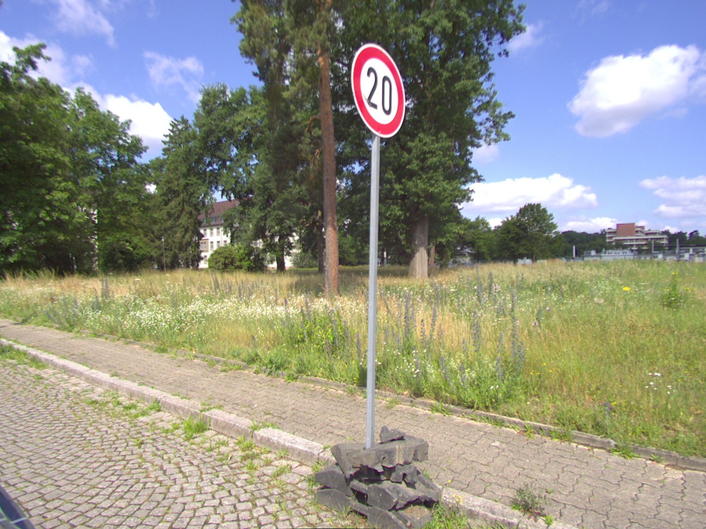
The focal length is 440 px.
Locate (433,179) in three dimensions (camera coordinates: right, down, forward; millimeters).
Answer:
(4840, -4997, 26910)

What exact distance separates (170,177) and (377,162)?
69.0m

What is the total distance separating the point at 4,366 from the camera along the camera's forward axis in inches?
292

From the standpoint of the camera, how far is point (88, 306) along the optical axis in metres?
11.1

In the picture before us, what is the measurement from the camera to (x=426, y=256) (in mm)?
29640

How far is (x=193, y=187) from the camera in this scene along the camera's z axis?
57.8 m

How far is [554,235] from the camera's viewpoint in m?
78.2

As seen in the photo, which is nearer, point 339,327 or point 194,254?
point 339,327

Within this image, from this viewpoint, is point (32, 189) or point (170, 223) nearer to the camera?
point (32, 189)

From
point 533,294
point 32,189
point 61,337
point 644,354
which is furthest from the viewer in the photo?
point 32,189

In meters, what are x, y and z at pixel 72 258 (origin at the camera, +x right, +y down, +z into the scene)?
(-22.84, -0.49, 34.76)

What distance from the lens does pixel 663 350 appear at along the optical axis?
585 cm

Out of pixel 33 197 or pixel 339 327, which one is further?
pixel 33 197

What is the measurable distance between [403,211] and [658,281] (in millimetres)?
14762

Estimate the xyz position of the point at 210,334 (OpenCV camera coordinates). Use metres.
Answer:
(-2.55, 1.22, 7.77)

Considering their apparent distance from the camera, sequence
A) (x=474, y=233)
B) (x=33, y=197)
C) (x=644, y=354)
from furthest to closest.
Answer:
(x=474, y=233)
(x=33, y=197)
(x=644, y=354)

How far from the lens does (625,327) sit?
6.94 m

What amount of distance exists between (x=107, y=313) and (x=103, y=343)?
5.17ft

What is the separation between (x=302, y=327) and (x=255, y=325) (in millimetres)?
864

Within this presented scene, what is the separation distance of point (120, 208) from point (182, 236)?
26.9 m

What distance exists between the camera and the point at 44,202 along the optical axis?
25.3 m

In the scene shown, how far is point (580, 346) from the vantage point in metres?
5.92

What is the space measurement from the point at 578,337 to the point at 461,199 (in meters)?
25.5
